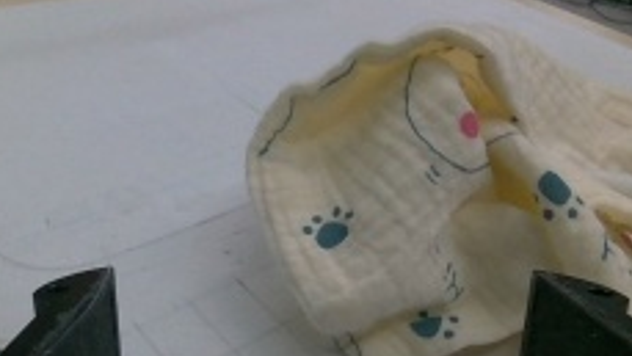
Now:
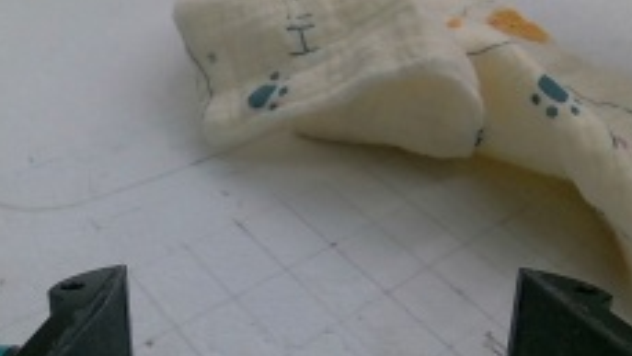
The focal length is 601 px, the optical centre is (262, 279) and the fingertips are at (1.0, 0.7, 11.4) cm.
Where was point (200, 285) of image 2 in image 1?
[203, 340]
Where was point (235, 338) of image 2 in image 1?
out of view
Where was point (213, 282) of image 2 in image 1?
[216, 337]
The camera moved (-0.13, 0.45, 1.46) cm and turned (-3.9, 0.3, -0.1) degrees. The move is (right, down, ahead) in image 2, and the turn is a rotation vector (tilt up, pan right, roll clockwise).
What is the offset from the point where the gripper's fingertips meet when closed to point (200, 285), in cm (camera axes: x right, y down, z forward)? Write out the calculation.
In image 1: (203, 340)
Lens distortion: small
Without the rotation = (203, 340) rotated by (3.9, -0.3, 0.1) degrees = (200, 299)
Shift in y = 299 − 285 = 14 px
Pixels from centre = 299 − 279 = 20 px
Depth = (focal length × move down − pixels from centre × move ahead) / shift = (601 × 0.45 − 20 × 1.46) / 14 = (270.45 − 29.2) / 14 = 241.25 / 14 = 17.2 cm
Right of the camera = (x − centre x) × depth / focal length = (200 − 262) × 17.2 / 601 = -1.8 cm
Down from the camera = (y − centre y) × depth / focal length = (285 − 279) × 17.2 / 601 = 0.2 cm
From the fingertips = (right, down, depth) − fingertips = (-1.8, 0.2, 17.2) − (1.0, 0.7, 11.4) = (-2.8, -0.5, 5.8) cm
Is that point where the fingertips would close? no
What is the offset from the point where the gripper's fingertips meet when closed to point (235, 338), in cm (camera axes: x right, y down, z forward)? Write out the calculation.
In image 1: out of view, so can't triangulate
Depth ≈ 16.1 cm
Right of the camera = (x − centre x) × depth / focal length = (235 − 262) × 16.1 / 601 = -0.7 cm
Down from the camera = (y − centre y) × depth / focal length = (338 − 279) × 16.1 / 601 = 1.6 cm
From the fingertips = (right, down, depth) − fingertips = (-0.7, 1.6, 16.1) − (1.0, 0.7, 11.4) = (-1.7, 0.9, 4.7) cm
Is that point where the fingertips would close? no
